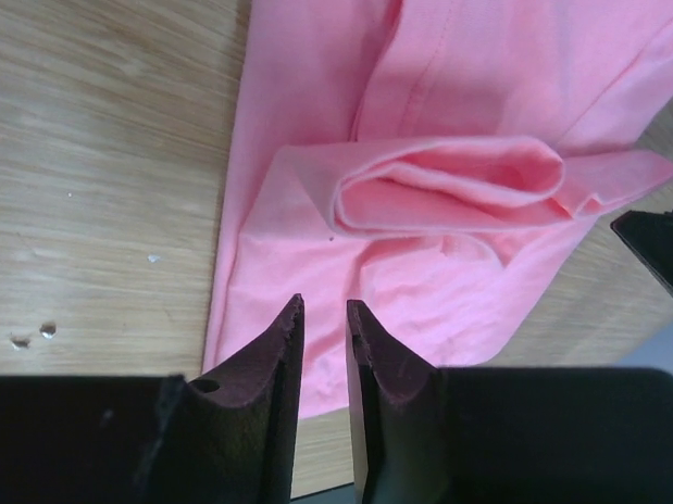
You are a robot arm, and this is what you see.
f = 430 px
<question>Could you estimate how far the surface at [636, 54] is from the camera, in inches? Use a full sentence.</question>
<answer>Measured from the camera, the surface at [636, 54] is 7.0 in away.</answer>
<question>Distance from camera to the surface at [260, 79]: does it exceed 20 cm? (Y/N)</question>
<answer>N</answer>
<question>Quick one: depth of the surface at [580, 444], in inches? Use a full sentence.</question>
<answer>In camera coordinates, the surface at [580, 444] has a depth of 1.2 in.</answer>
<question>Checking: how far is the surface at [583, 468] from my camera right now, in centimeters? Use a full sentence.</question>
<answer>The surface at [583, 468] appears at a camera distance of 2.9 cm.</answer>
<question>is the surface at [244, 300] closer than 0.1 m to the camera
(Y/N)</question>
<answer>N</answer>
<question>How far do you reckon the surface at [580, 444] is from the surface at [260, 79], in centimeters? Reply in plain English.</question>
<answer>Straight-line distance, the surface at [580, 444] to the surface at [260, 79]: 12.7 cm.</answer>
